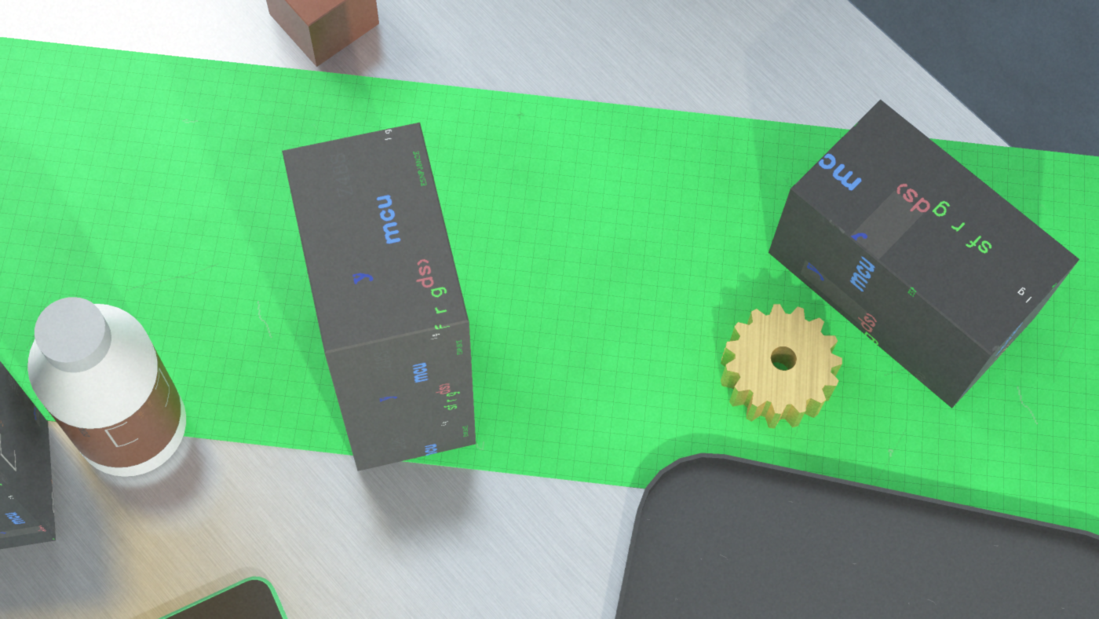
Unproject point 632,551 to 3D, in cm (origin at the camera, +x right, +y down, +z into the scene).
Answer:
(4.0, 11.6, 82.9)

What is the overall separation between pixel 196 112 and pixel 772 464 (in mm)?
357

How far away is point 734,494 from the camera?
33.52 inches

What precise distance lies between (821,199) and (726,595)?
0.641 feet

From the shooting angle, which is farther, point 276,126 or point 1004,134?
point 1004,134

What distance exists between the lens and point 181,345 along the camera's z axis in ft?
2.88

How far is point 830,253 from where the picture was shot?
2.786 ft

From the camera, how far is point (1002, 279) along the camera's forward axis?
816 millimetres

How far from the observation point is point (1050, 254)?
0.82 m

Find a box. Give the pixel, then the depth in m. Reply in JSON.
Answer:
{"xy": [918, 252], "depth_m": 0.820}

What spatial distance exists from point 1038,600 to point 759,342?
18.2 cm

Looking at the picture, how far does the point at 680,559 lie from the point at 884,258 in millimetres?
174

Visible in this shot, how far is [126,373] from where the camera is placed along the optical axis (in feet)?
2.51

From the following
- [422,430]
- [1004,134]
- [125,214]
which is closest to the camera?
[422,430]

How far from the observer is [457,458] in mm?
858

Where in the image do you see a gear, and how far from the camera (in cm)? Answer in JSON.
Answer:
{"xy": [789, 350], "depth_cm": 86.2}

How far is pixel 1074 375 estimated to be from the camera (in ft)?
2.89

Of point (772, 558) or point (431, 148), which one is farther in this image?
point (431, 148)

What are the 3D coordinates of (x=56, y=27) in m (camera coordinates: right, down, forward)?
(-0.269, -0.154, 0.945)
